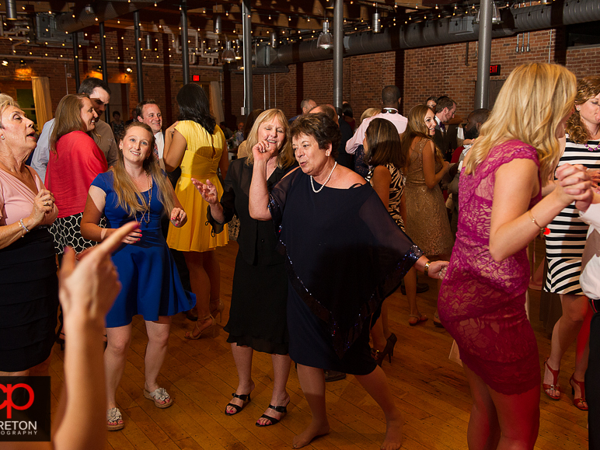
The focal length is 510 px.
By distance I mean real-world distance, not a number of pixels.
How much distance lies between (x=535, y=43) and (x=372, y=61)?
15.1 feet

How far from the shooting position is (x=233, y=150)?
31.0 ft

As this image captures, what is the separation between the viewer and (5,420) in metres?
1.02

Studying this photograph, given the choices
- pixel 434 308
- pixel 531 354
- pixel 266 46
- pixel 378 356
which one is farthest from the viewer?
pixel 266 46

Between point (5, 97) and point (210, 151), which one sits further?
point (210, 151)

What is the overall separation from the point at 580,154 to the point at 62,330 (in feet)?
11.3

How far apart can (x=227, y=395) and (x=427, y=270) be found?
1.54 meters

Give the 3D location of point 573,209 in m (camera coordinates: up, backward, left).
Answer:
(0.08, -2.65, -1.42)

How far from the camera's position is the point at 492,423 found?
179 cm

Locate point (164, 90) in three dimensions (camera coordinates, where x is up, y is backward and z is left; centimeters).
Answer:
(450, -1728, 454)

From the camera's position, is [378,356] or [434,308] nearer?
[378,356]

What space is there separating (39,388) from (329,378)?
1903 millimetres

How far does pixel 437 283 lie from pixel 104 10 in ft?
31.0

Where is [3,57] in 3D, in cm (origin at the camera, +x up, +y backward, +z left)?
(458, -1417, 809)

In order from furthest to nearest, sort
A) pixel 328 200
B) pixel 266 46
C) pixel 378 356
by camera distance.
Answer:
pixel 266 46, pixel 378 356, pixel 328 200

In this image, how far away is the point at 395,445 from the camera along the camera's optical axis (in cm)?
240

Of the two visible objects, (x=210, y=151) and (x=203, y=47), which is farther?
(x=203, y=47)

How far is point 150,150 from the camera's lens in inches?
107

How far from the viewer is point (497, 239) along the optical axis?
4.88ft

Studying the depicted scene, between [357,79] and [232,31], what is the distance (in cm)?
370

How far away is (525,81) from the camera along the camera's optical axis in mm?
1551

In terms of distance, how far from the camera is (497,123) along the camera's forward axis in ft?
5.32

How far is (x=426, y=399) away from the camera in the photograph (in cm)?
289
